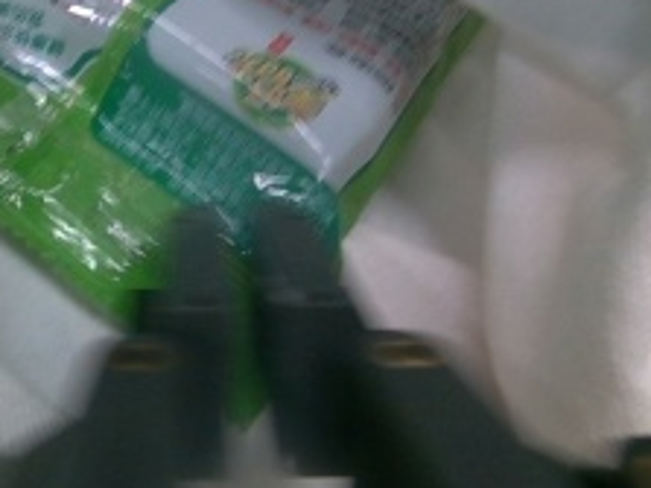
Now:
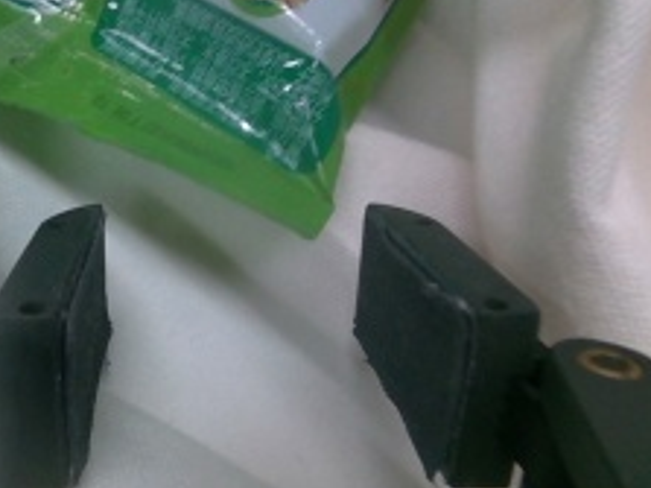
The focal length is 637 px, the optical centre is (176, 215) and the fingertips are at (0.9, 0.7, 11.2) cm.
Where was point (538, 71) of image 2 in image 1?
[560, 199]
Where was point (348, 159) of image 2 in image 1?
[346, 266]
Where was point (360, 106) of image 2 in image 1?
[360, 212]
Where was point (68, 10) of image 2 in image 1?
[68, 91]
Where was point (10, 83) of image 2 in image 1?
[1, 163]
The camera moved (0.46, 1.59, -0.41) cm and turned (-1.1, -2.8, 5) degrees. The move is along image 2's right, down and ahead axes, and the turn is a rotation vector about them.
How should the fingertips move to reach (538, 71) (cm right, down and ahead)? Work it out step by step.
In image 1: (560, 199)
Lens distortion: small
With the camera's turn undone = (560, 199) rotated by (1.1, 2.8, -5) degrees = (601, 150)
Parallax in y = 150 − 71 = 79 px
Pixels from centre = 150 − 215 = -65 px
Depth = (focal length × move down − pixels from centre × move ahead) / parallax = (637 × 1.59 − (-65) × (-0.41)) / 79 = (1012.83 − 26.65) / 79 = 986.18 / 79 = 12.5 cm
Right of the camera = (x − centre x) × depth / focal length = (538 − 176) × 12.5 / 637 = 7.1 cm
Down from the camera = (y − centre y) × depth / focal length = (71 − 215) × 12.5 / 637 = -2.8 cm
Offset = (right, down, depth) − fingertips = (7.1, -2.8, 12.5) − (0.9, 0.7, 11.2) = (6.2, -3.5, 1.3) cm
Between the fingers? no
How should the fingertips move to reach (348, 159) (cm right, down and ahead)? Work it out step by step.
In image 1: (346, 266)
Lens distortion: small
With the camera's turn undone = (346, 266) rotated by (1.1, 2.8, -5) degrees = (383, 238)
Parallax in y = 238 − 159 = 79 px
Pixels from centre = 238 − 215 = 23 px
Depth = (focal length × move down − pixels from centre × move ahead) / parallax = (637 × 1.59 − 23 × (-0.41)) / 79 = (1012.83 − (-9.43)) / 79 = 1022.26 / 79 = 12.9 cm
Right of the camera = (x − centre x) × depth / focal length = (348 − 176) × 12.9 / 637 = 3.5 cm
Down from the camera = (y − centre y) × depth / focal length = (159 − 215) × 12.9 / 637 = -1.1 cm
Offset = (right, down, depth) − fingertips = (3.5, -1.1, 12.9) − (0.9, 0.7, 11.2) = (2.6, -1.8, 1.7) cm
Between the fingers? no
